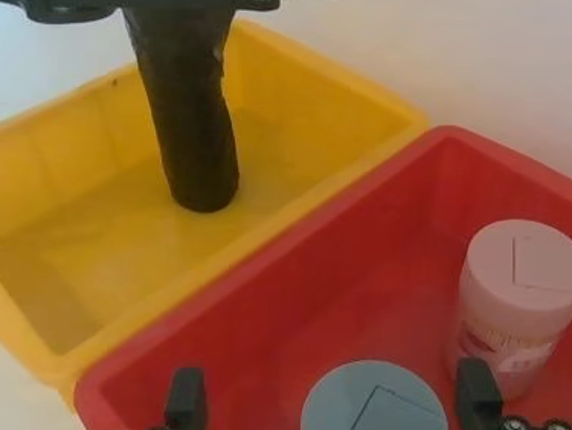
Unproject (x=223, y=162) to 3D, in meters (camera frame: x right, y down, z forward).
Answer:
(-0.039, -0.032, 0.378)

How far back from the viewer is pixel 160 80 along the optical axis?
0.322m

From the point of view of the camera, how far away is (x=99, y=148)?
1.375 ft

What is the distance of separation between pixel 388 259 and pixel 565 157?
0.383 ft

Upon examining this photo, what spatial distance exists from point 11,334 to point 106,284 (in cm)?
10.2

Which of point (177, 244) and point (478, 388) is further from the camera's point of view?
point (177, 244)

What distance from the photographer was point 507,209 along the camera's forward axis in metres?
0.331

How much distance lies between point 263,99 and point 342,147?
83 mm

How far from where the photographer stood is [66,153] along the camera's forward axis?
0.407 metres

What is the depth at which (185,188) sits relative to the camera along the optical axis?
38.7 centimetres

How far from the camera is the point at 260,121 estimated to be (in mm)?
468

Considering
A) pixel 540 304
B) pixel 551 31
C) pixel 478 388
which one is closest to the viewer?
pixel 478 388

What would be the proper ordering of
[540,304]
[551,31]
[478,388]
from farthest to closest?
1. [551,31]
2. [540,304]
3. [478,388]

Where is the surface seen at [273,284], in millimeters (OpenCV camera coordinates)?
(-6, 35, 299)

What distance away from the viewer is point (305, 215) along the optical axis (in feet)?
1.016

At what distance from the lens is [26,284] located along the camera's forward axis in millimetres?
384

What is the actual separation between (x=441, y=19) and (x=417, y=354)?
0.639 feet

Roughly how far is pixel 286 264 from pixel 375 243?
7.2 centimetres

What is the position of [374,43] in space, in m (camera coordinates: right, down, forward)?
(0.059, -0.114, 0.404)

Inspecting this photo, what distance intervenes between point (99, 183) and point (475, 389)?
0.339 meters

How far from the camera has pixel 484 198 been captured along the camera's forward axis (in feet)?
1.117

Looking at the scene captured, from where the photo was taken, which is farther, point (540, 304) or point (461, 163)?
point (461, 163)
